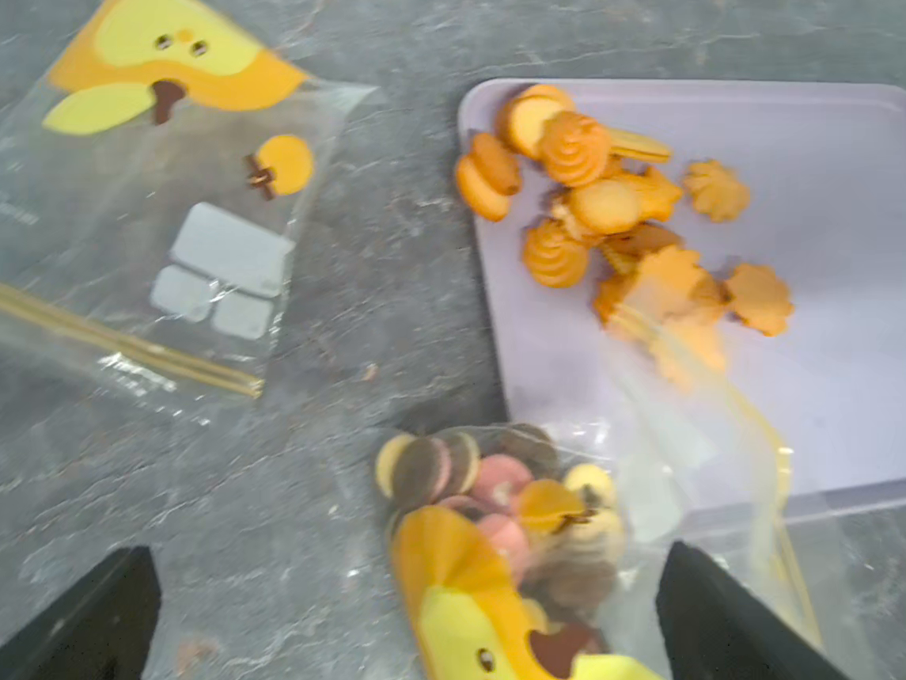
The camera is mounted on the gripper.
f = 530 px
[request] Is the gripper currently to the right of the lilac tray near (867, 220), so that it must move left? (Y/N)
[reply] N
[request] Is the gripper currently to the right of the ziploc bag near (103, 249), so that it must move left? (Y/N)
[reply] Y
[request] I'd like the distance from the camera to the ziploc bag near (103, 249). Measure in cm.
[reply] 24.9 centimetres
